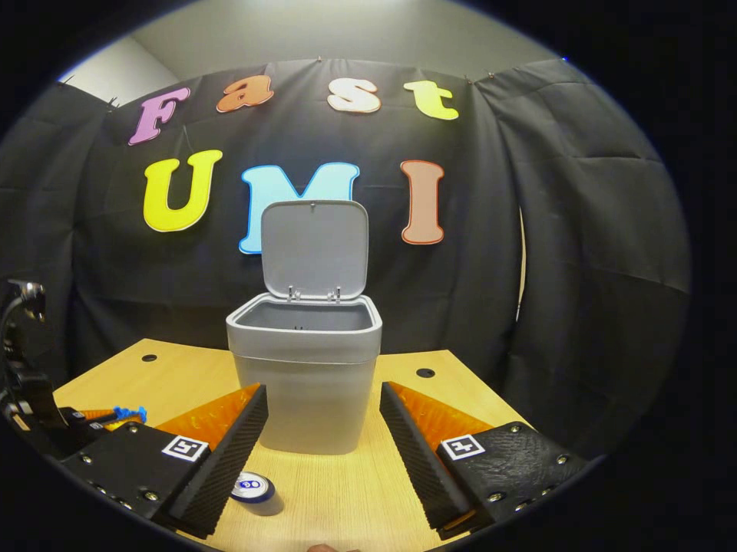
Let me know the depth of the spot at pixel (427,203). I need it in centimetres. The camera is 72 centimetres from the spot at pixel (427,203).
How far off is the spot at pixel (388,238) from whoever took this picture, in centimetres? Its depth is about 71 centimetres.
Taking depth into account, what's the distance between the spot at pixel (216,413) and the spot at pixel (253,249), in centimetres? 61 centimetres or so.
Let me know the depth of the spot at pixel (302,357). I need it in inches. About 10 inches from the camera.
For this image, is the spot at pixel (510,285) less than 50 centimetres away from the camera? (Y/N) N
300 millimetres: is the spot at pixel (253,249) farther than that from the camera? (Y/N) Y
